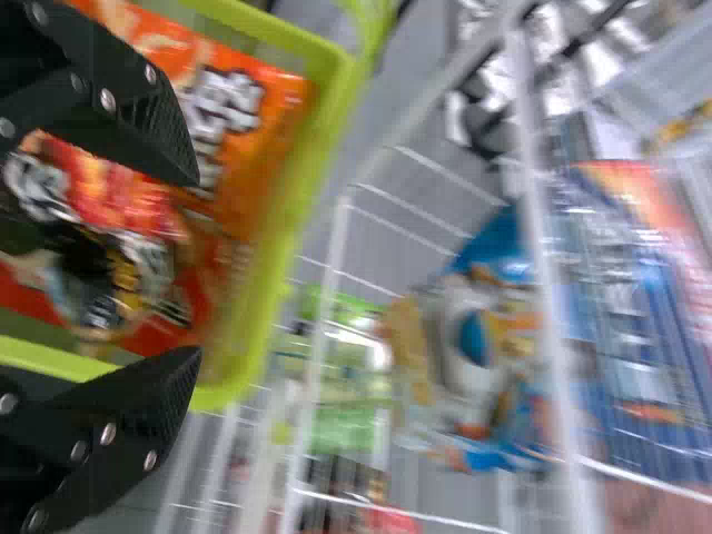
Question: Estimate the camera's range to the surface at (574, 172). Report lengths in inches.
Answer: 15.7 in.

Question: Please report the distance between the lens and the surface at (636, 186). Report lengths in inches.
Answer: 15.2 in.

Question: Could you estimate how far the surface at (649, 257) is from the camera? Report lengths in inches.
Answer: 13.8 in.

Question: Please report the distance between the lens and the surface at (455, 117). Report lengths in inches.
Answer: 85.4 in.

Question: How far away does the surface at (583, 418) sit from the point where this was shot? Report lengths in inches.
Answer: 12.5 in.

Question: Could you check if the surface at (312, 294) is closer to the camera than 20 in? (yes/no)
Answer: No.

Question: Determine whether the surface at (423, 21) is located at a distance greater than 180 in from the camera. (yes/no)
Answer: No.

